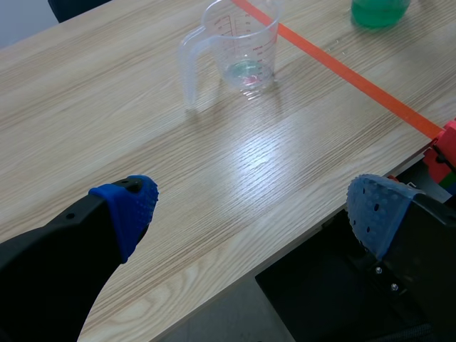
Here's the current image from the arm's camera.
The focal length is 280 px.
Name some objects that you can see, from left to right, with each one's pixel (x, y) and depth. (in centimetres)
clear plastic measuring cup: [243, 48]; 31.2 cm
orange tape strip: [400, 110]; 32.3 cm

